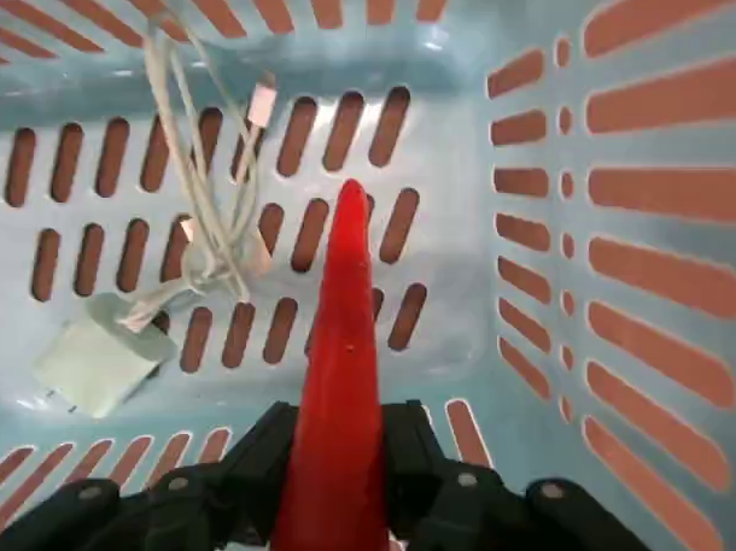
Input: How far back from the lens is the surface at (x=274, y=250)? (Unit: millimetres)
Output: 231 mm
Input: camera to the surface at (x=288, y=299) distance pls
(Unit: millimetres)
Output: 237 mm
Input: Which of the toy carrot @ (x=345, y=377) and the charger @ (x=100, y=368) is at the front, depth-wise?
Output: the toy carrot
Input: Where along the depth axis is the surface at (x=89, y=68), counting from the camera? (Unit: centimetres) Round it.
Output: 20 cm
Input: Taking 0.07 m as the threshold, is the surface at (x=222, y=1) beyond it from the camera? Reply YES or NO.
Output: YES
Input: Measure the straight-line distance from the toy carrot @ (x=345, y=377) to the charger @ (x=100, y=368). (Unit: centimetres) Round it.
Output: 15 cm
